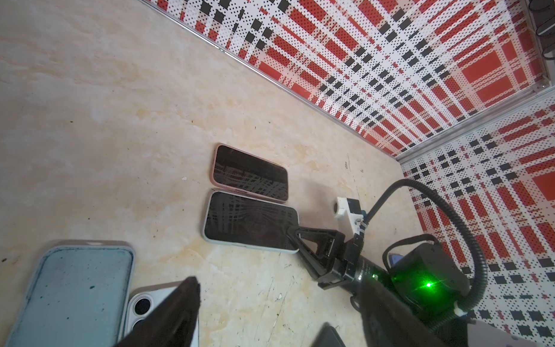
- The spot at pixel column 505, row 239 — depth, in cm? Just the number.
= 57.7
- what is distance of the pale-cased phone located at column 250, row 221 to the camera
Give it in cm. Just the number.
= 32.5
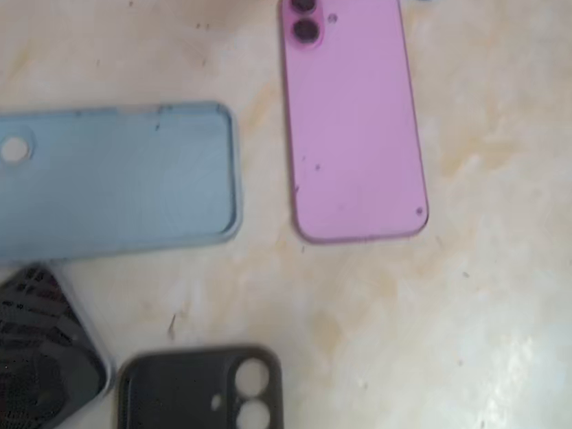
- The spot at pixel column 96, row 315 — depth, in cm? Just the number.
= 24.2
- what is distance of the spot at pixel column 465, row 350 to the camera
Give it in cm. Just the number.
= 22.4
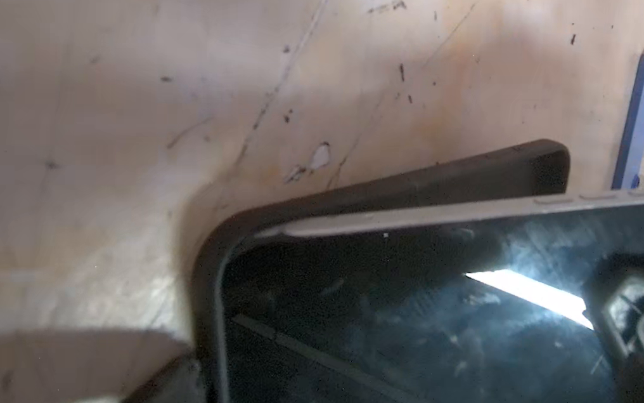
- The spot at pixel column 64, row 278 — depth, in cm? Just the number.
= 8.8
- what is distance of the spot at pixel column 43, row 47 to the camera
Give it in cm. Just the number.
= 7.4
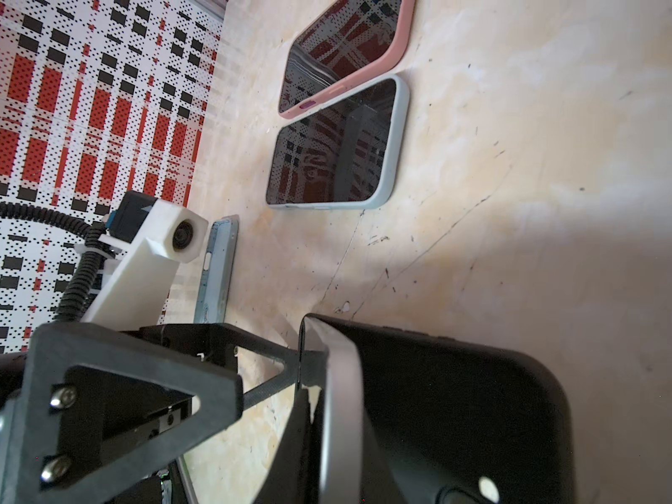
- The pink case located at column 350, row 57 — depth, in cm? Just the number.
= 19.5
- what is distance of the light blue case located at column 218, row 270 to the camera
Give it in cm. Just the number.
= 33.2
